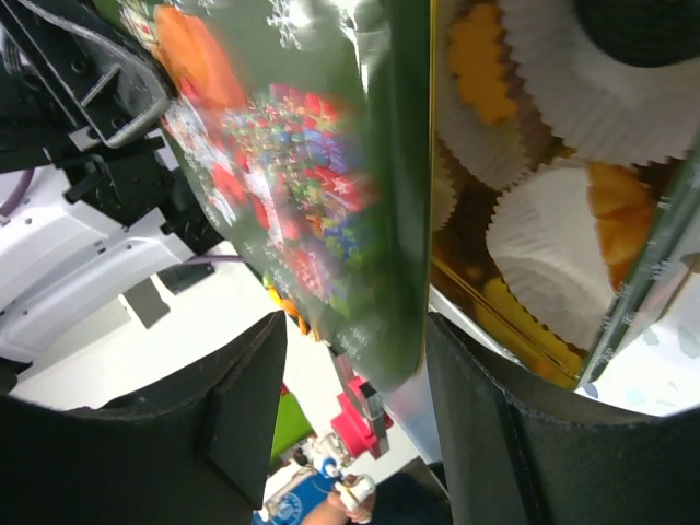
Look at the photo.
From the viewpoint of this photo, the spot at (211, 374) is 3.5 inches away.
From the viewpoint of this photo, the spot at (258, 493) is 4.2 inches away.
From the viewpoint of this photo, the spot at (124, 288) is 17.1 inches away.
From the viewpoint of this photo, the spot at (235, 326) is 114.9 inches away.
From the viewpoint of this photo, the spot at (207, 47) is 5.3 inches away.
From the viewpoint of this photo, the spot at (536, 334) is 7.3 inches away.
